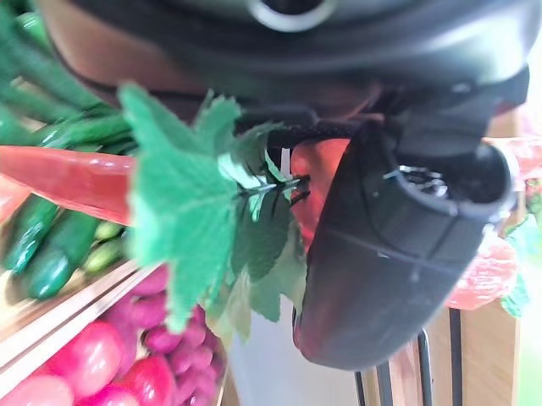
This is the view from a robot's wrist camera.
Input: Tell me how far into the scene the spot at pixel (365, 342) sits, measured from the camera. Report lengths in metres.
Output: 0.077m
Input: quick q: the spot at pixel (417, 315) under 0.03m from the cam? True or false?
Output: false
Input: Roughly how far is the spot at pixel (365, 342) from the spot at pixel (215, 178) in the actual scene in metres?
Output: 0.063m
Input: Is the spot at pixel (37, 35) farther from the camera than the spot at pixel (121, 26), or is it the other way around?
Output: the spot at pixel (37, 35)
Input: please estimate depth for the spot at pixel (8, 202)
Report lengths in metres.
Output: 0.251m
